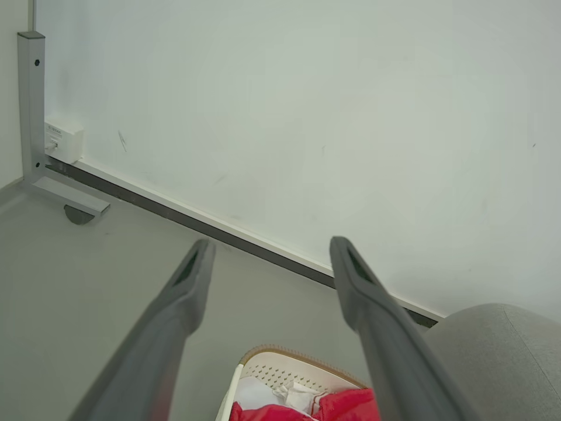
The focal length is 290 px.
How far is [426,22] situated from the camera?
0.548 metres

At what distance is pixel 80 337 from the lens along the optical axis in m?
0.479

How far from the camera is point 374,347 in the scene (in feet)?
0.227

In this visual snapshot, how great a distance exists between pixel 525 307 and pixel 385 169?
67.9 cm

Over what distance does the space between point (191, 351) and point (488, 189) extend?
30.51 inches

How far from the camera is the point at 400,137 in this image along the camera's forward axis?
2.159ft

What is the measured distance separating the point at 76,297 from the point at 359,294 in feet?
2.095

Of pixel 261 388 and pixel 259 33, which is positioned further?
pixel 259 33

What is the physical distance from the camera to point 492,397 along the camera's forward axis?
0.479 m

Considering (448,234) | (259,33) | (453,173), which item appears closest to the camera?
(259,33)

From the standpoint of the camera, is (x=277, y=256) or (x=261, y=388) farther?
(x=277, y=256)

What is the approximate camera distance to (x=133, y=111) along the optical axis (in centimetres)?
67.0

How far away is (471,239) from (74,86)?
3.536 ft

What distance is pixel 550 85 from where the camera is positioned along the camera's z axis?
58.1cm

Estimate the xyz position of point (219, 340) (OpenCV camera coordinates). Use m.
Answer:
(-0.132, 0.283, 0.597)

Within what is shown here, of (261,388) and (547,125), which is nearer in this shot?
(261,388)

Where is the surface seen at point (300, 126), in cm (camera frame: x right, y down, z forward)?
(4.4, -19.2, 66.3)

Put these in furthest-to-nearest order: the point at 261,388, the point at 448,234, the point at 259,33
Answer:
the point at 448,234 → the point at 259,33 → the point at 261,388

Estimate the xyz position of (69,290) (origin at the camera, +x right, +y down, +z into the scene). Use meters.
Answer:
(-0.425, 0.161, 0.534)

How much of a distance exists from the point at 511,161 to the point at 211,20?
2.371ft

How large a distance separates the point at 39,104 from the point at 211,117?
1.134 ft

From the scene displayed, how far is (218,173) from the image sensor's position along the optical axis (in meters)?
0.736

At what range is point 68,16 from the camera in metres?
0.575
